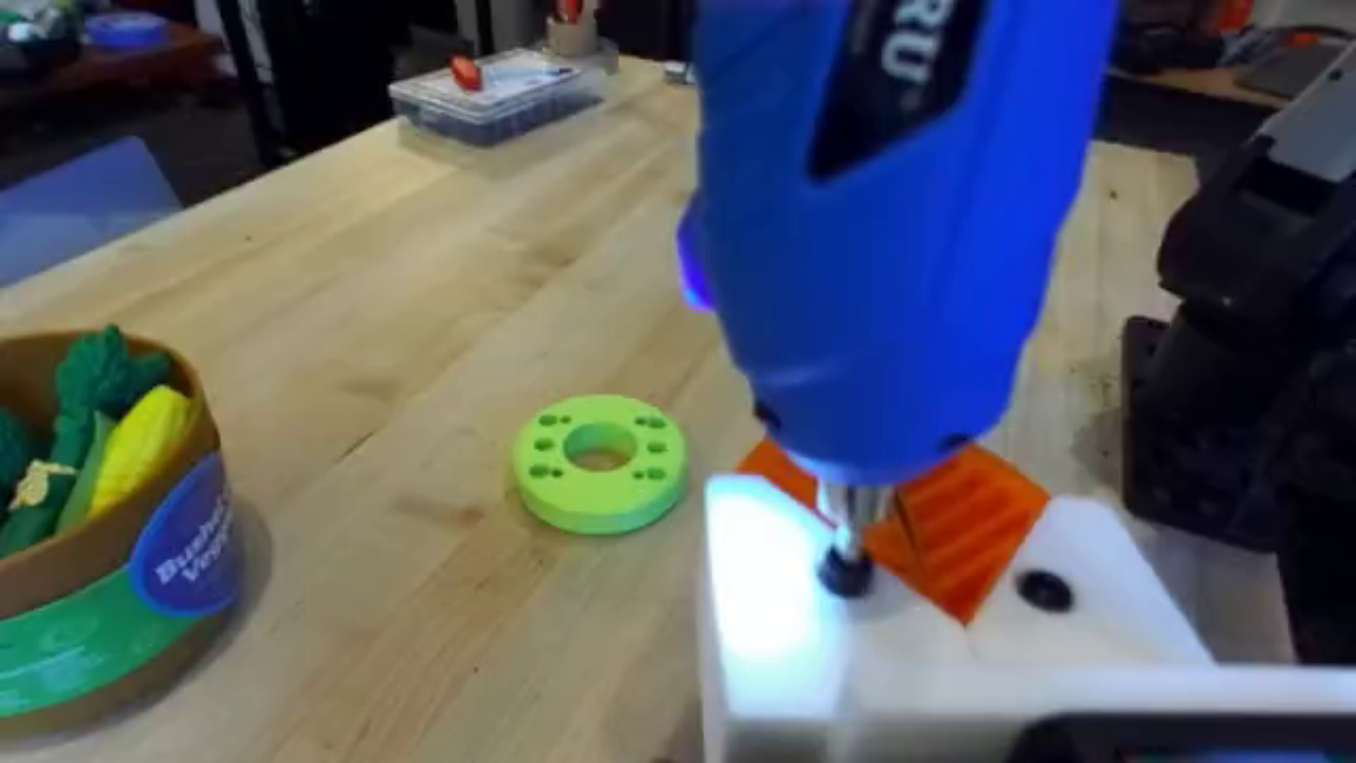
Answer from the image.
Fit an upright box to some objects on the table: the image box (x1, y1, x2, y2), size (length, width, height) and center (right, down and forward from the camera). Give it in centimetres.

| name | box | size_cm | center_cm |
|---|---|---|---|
| green plastic ring | [513, 394, 686, 534] | [8.5, 8.0, 2.1] | [-3.9, 4.5, 39.3] |

